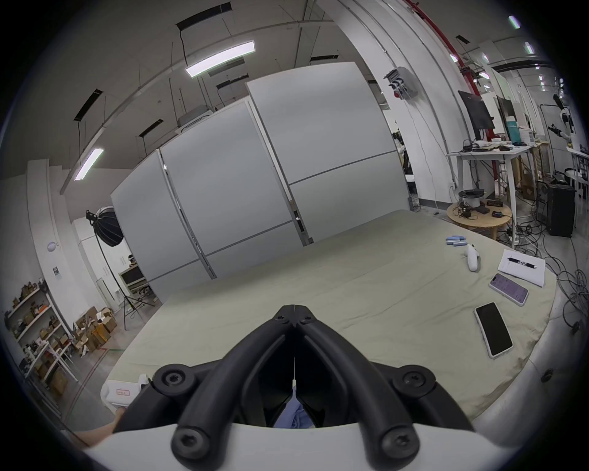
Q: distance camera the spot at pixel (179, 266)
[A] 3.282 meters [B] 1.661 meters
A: B
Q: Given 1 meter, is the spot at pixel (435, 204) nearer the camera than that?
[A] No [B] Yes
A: A
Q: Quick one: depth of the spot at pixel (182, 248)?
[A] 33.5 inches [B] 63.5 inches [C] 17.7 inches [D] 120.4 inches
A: B
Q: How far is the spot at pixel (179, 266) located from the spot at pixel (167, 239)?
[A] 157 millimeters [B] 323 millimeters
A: B
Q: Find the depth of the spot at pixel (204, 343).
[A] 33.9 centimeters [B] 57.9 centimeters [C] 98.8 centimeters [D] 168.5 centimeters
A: B
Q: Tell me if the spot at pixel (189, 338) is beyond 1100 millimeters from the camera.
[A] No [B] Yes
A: A
